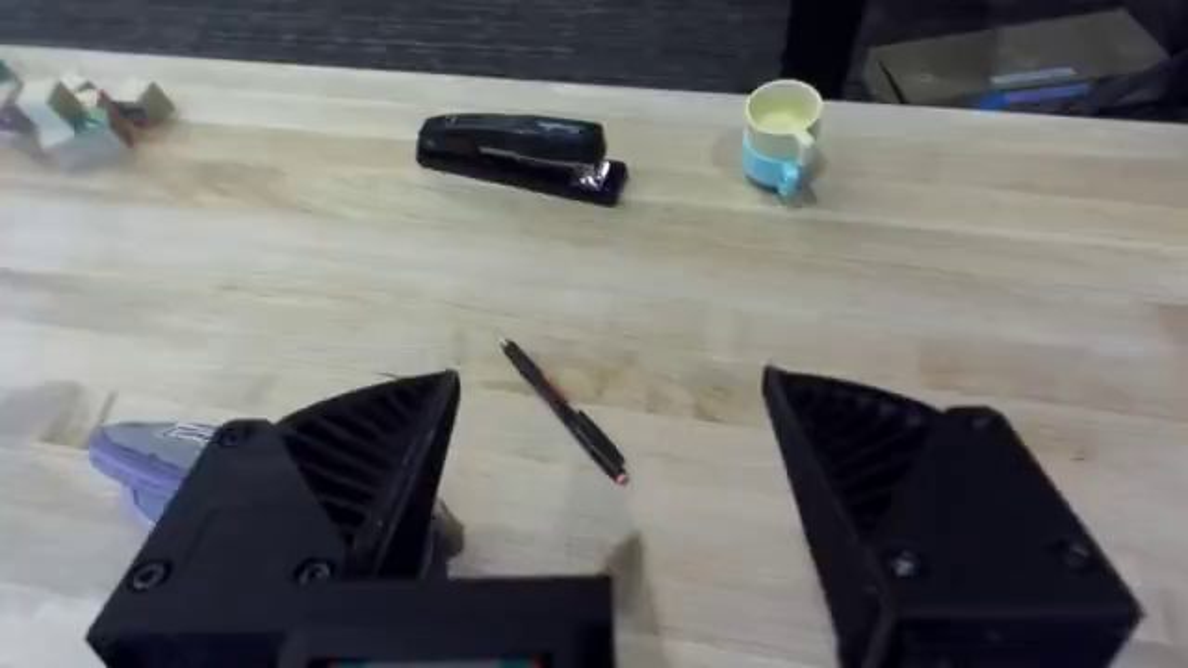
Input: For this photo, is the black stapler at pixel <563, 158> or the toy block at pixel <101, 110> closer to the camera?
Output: the black stapler
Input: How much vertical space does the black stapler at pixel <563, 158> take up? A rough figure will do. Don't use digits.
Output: six centimetres
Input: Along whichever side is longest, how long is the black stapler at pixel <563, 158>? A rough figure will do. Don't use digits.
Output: seventeen centimetres
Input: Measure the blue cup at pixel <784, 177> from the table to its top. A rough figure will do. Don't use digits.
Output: four centimetres
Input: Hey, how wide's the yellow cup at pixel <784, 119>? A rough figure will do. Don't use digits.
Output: six centimetres
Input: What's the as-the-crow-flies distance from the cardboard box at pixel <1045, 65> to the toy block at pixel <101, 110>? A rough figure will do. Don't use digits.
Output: one hundred seventy-two centimetres
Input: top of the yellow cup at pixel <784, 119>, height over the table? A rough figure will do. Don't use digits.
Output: seven centimetres
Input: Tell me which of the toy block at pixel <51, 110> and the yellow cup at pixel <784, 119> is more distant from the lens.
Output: the toy block
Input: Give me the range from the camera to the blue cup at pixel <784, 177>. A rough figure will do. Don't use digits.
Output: fifty-one centimetres
